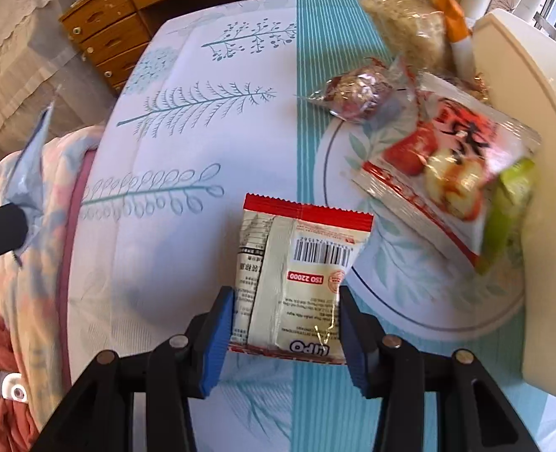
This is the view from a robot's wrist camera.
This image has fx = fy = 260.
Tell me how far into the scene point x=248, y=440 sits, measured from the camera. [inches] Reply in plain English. The camera sees point x=248, y=440 at a depth of 4.9 inches.
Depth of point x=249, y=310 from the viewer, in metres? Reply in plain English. Relative to the camera, point x=249, y=310 sits at a depth of 0.111 metres.
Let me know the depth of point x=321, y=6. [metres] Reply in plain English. The distance between the lens and point x=321, y=6 is 0.234 metres.
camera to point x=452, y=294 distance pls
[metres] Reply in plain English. Point x=452, y=294 sits 0.133 metres from the camera.
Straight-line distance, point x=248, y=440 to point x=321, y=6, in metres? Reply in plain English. Measured in 3D, the distance from point x=248, y=440 to point x=321, y=6 is 0.441 metres.
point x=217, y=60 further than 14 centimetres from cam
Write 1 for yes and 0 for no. 1
